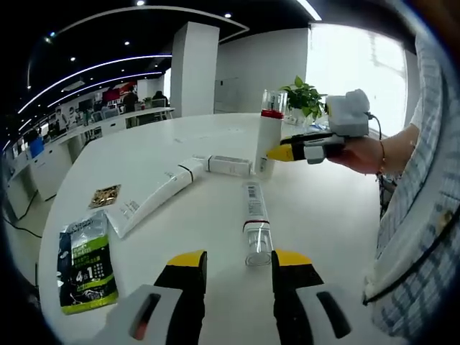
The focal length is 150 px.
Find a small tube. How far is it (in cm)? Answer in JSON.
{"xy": [256, 226], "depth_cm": 15.1}
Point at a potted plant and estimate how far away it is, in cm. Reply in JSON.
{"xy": [304, 98], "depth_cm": 86.7}
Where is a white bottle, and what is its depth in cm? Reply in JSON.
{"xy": [274, 102], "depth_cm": 21.4}
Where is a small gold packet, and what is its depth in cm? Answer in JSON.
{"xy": [108, 194], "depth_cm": 20.6}
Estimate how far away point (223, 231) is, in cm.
17.5
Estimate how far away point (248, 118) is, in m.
1.013
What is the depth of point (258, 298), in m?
0.106
